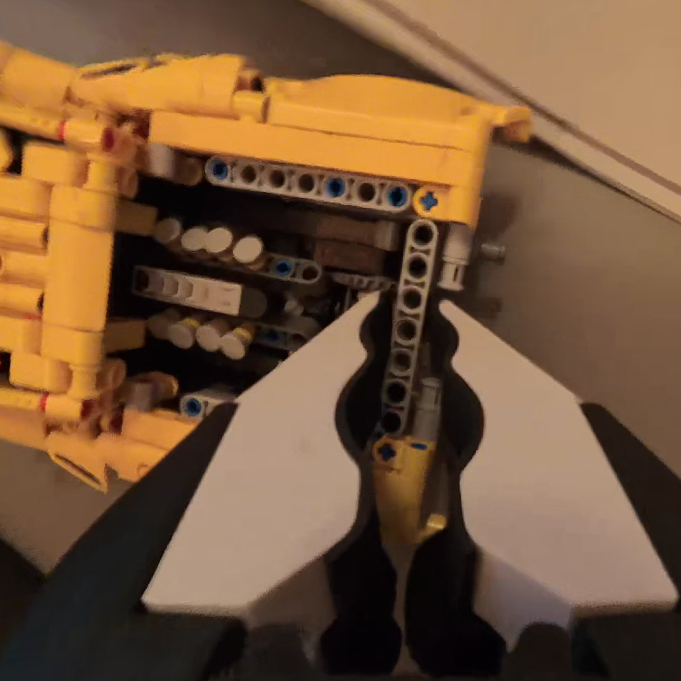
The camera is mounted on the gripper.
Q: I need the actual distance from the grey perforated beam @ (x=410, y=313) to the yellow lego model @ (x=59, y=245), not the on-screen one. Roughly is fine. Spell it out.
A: eighty-two millimetres
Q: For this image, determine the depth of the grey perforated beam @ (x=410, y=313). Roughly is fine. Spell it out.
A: one hundred twenty-eight millimetres
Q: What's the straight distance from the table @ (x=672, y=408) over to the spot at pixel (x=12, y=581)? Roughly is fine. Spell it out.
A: two hundred fifty-three millimetres
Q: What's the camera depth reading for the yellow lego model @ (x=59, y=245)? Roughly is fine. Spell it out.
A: one hundred thirty-two millimetres
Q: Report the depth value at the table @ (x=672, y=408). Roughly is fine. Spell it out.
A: one hundred forty-nine millimetres
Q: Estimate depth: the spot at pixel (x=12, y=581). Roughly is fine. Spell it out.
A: two hundred twenty-seven millimetres
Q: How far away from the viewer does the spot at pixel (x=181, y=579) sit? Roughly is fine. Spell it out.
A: sixty-nine millimetres
